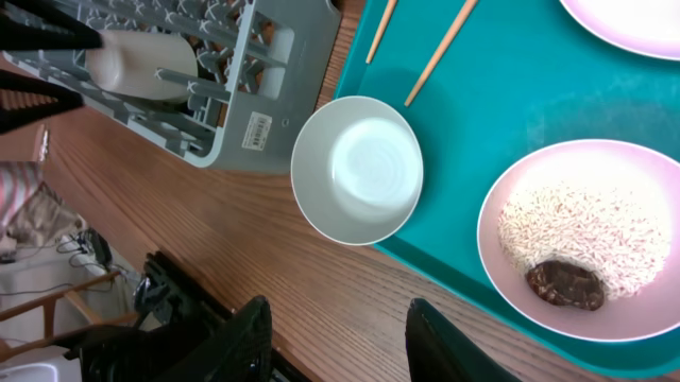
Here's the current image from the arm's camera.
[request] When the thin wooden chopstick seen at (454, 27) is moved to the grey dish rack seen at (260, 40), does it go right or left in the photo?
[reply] Left
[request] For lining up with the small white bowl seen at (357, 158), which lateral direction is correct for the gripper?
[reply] Right
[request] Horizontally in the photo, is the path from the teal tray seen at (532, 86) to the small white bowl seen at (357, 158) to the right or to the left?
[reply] Left
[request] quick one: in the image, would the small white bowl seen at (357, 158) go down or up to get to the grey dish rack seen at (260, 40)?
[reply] Up
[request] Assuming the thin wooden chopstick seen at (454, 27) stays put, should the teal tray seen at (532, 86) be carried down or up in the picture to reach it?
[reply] Up
